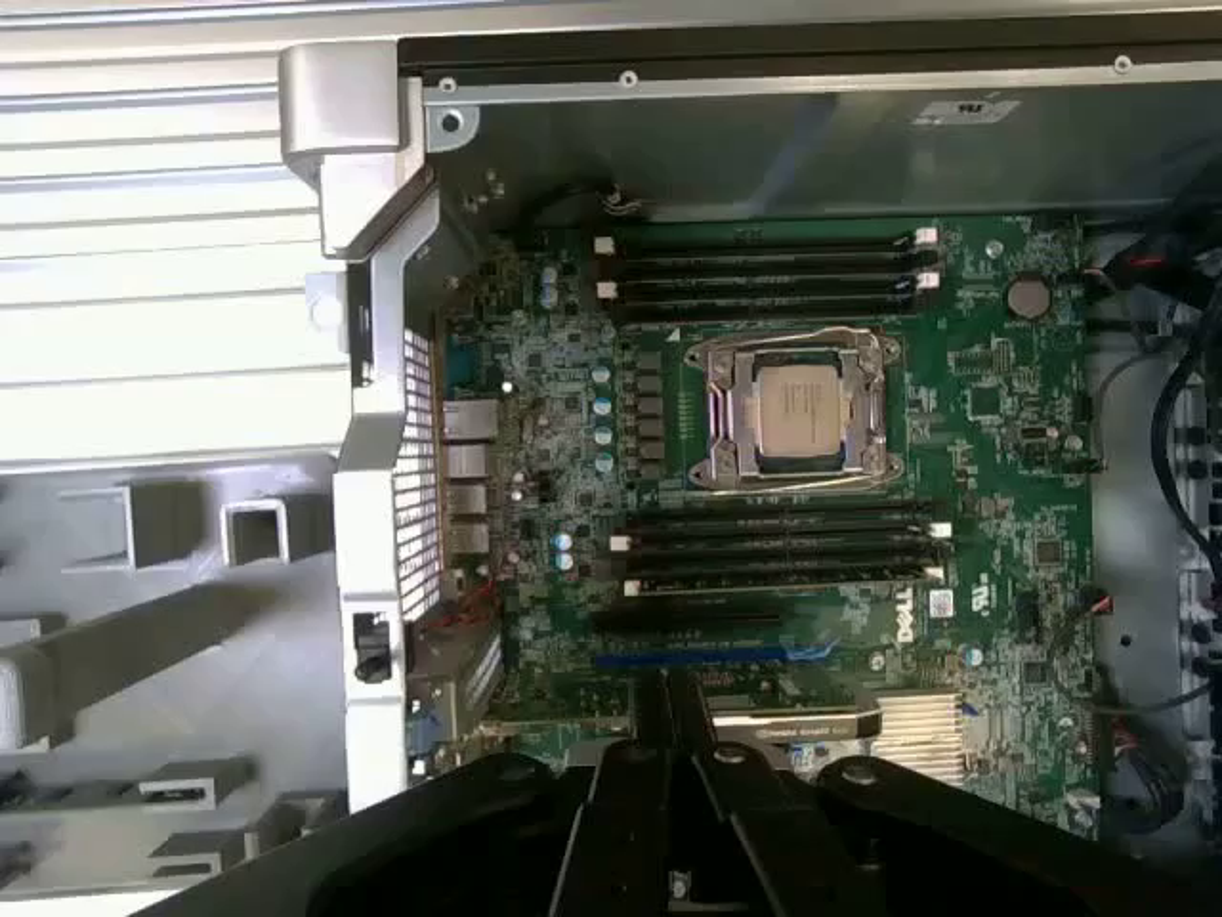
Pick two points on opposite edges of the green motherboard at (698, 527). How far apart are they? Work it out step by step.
True size ~ 28.9 cm
Opposite edges: (487, 530), (1090, 523)
Size in the image = sqrt((1090 - 487)**2 + (530 - 523)**2) = 603 px
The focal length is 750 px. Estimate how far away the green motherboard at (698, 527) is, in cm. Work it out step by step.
Distance = focal length * true size / size in the image = 750 * 28.9 / 603 = 35.9 cm
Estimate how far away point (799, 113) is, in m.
0.25
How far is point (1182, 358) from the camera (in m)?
0.35
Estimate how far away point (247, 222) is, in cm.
37.8
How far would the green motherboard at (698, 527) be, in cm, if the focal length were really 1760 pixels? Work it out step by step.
Distance = focal length * true size / size in the image = 1760 * 28.9 / 603 = 84.4 cm
